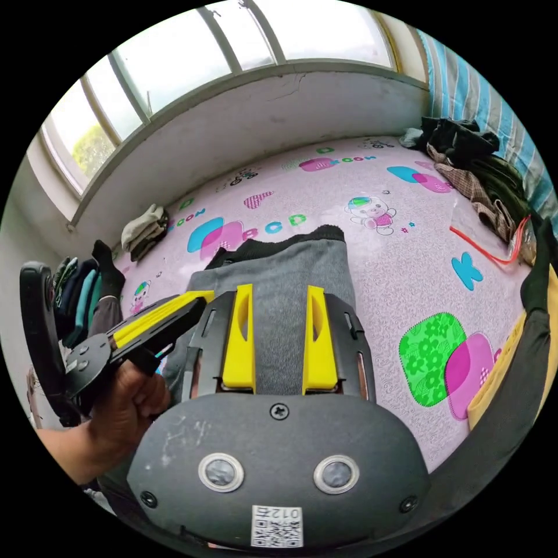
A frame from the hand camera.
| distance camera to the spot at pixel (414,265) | 10 inches |
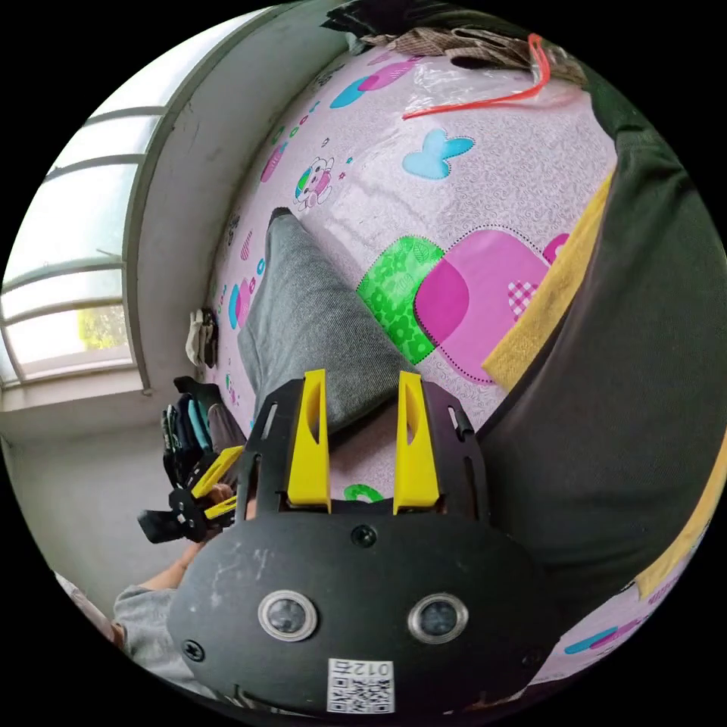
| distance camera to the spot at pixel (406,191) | 8 inches |
